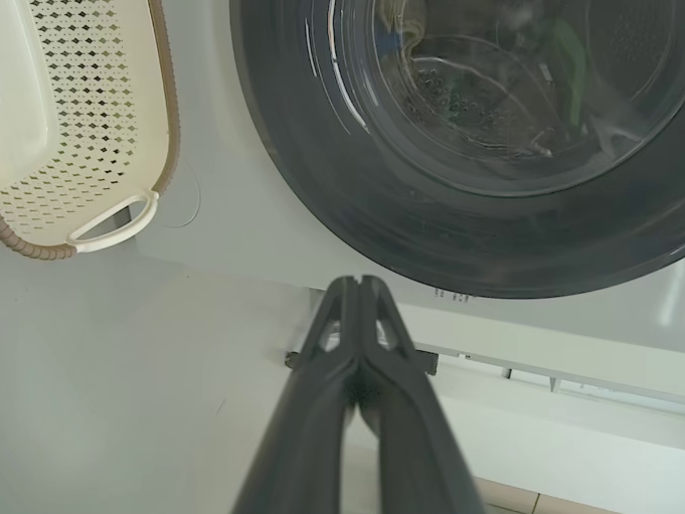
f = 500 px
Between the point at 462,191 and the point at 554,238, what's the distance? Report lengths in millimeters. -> Close to 95 mm.
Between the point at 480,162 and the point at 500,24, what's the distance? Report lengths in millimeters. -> Close to 127 mm.
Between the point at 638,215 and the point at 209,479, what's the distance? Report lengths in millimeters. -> Close to 944 mm.
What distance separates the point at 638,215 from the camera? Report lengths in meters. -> Estimated at 0.409 m.
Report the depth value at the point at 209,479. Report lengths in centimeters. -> That's 103.0 cm.
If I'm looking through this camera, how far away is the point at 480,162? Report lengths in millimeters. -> 466 mm.
